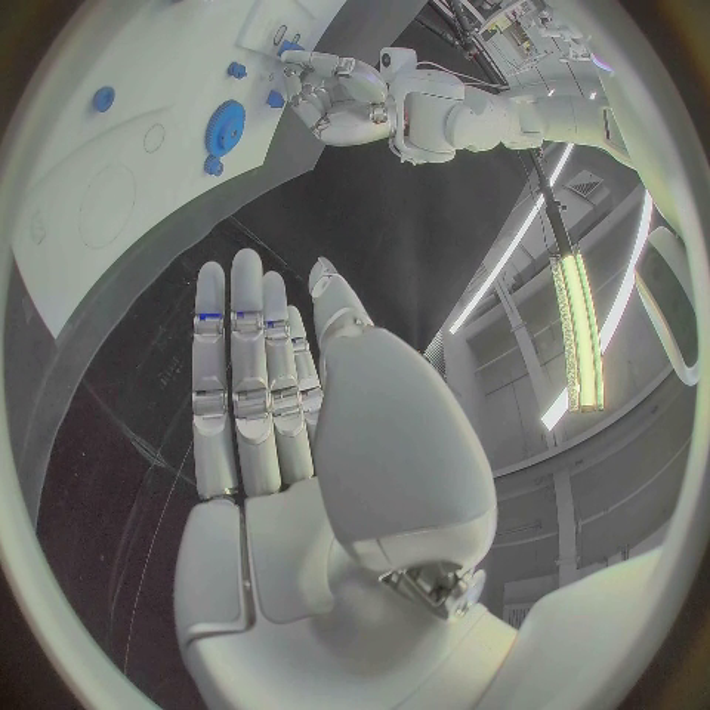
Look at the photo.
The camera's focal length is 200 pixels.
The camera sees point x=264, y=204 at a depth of 845 millimeters.
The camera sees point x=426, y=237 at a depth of 1037 millimeters.
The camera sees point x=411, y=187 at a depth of 880 millimeters.
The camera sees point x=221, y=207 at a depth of 270 millimeters.
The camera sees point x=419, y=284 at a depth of 1203 millimeters.
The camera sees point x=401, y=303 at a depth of 1268 millimeters.
